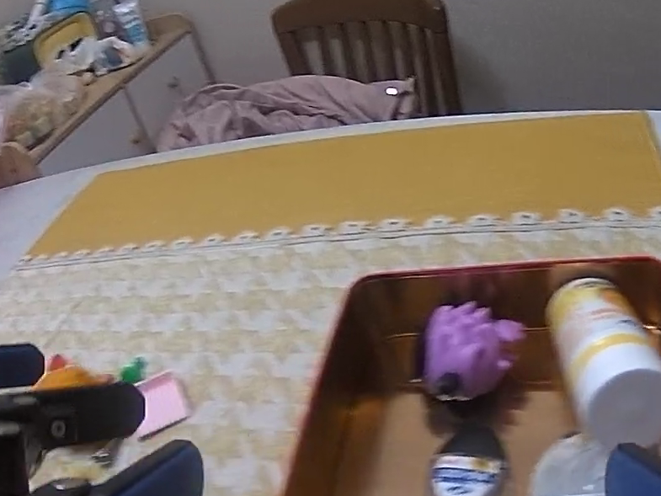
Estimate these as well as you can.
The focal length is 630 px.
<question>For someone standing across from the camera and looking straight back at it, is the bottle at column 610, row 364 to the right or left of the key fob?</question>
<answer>left</answer>
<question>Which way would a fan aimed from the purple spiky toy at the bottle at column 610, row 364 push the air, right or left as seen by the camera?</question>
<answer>right</answer>
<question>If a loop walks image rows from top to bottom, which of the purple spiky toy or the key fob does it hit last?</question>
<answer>the key fob</answer>
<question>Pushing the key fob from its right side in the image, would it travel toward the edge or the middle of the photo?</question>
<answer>the middle</answer>
